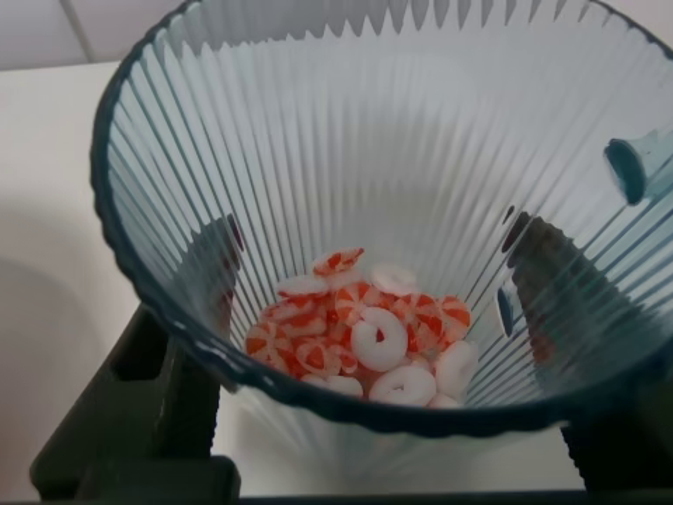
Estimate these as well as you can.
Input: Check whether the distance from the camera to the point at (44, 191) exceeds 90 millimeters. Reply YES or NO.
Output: YES
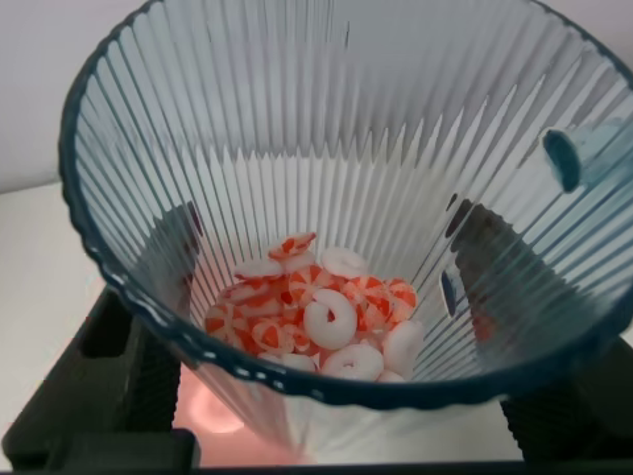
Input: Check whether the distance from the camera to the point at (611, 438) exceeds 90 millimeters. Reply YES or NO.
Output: NO
